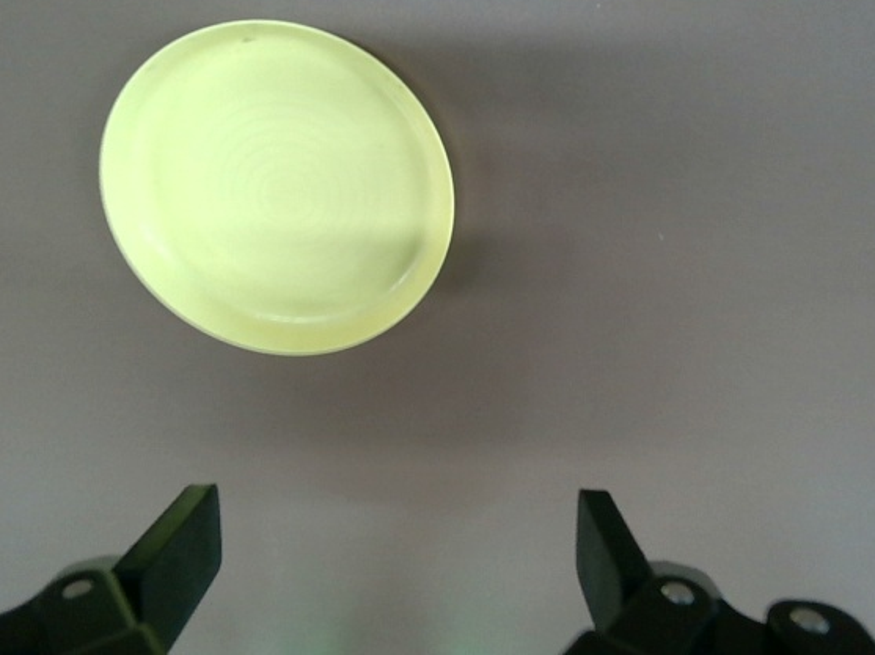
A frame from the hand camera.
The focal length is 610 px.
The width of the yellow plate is 19 centimeters.
